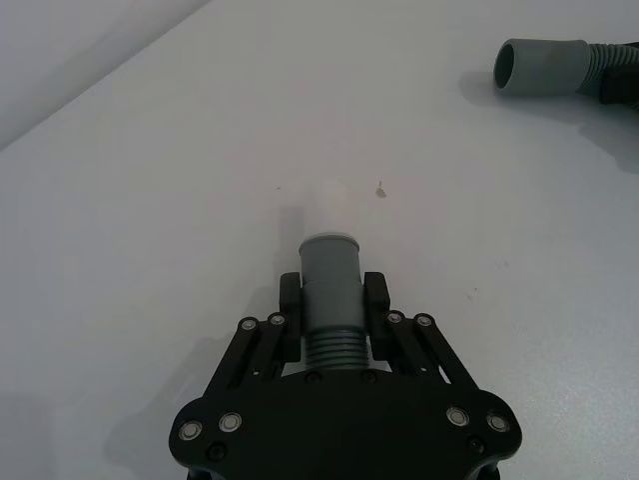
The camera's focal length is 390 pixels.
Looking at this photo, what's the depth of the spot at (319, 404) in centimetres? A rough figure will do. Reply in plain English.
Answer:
I'd say 10cm.
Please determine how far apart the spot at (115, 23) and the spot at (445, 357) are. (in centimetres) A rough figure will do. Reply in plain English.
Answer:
approx 28cm
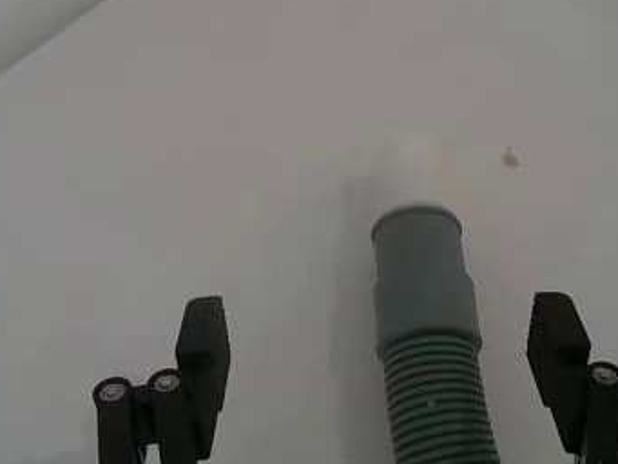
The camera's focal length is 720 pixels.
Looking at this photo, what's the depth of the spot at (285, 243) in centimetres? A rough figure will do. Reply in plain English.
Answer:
I'd say 22cm.
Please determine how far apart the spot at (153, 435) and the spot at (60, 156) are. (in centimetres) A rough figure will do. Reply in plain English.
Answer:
approx 15cm
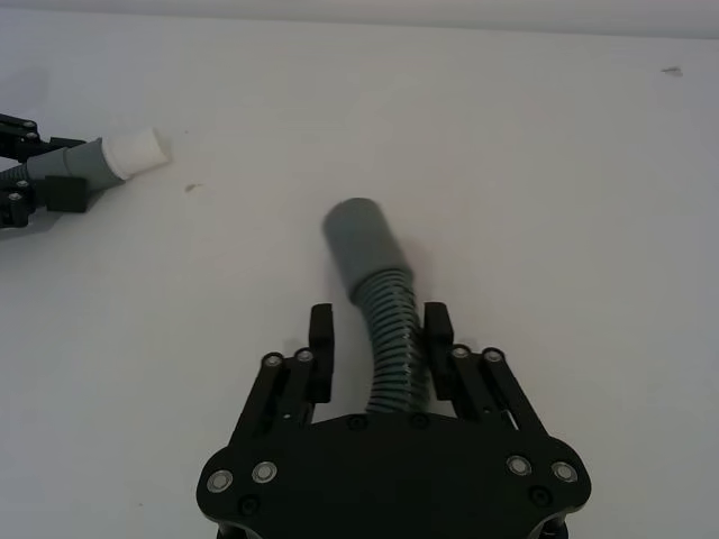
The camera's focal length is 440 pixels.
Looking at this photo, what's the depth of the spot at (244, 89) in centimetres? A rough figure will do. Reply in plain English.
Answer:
I'd say 28cm.
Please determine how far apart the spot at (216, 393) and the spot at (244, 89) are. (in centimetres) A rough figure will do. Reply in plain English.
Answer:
approx 20cm
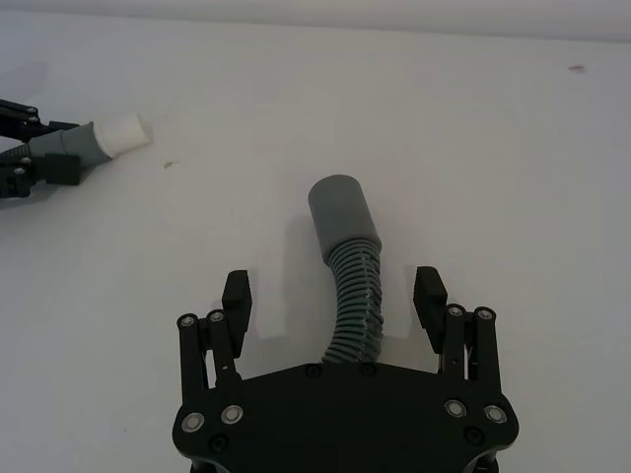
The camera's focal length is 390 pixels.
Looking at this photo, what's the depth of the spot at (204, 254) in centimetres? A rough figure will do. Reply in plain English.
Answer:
I'd say 20cm.
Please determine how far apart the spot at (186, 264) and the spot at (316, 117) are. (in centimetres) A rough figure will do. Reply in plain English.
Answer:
approx 13cm
